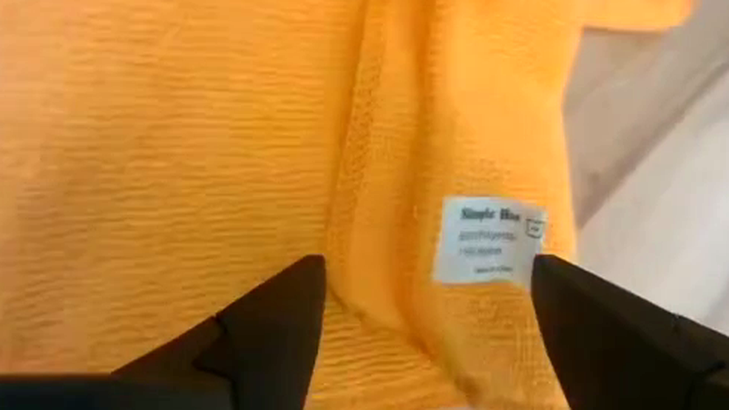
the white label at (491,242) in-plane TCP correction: 0.6 in to the right, 0.1 in up
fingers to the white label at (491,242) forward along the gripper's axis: 0.4 in
